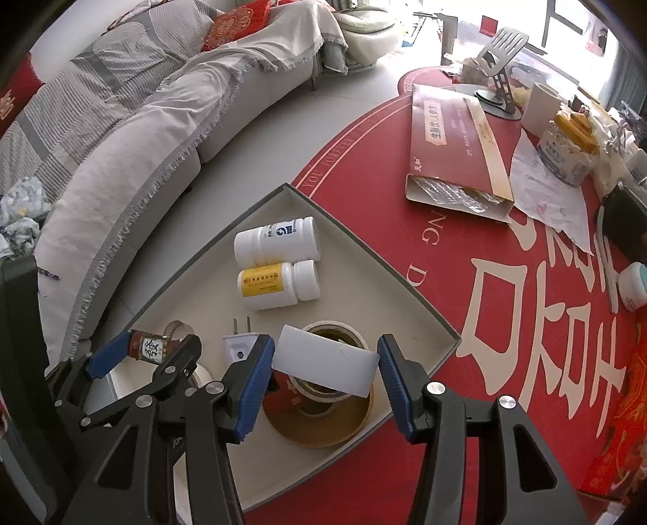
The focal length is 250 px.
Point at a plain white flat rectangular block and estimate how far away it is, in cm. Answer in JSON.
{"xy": [325, 365], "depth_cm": 11.0}
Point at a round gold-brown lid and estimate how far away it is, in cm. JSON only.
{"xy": [319, 420], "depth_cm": 15.8}
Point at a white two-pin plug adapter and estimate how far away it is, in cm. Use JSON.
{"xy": [239, 349], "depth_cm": 17.9}
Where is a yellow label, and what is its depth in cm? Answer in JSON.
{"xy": [279, 284], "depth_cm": 18.0}
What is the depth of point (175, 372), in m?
0.107
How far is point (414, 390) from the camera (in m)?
0.074
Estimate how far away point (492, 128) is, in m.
0.285
